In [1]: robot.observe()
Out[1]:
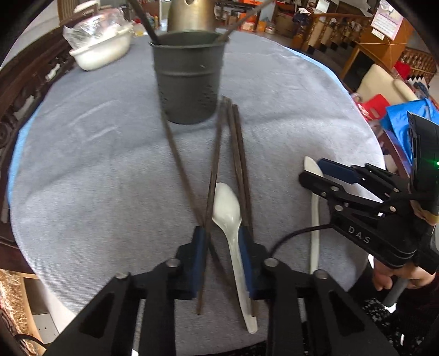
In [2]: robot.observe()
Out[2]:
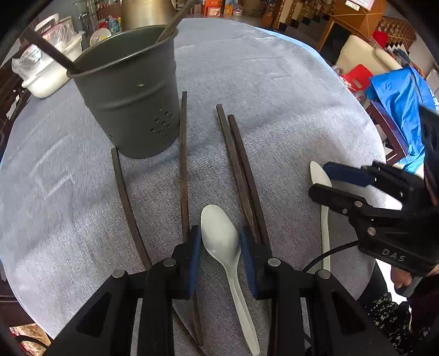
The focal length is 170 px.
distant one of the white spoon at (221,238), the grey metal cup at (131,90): the white spoon
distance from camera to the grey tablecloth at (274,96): 8 in
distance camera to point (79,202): 5 in
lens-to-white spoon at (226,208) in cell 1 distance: 6 in
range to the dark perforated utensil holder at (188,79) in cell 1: 5 in
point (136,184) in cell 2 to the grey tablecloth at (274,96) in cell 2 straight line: 8 in
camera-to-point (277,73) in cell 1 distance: 11 in
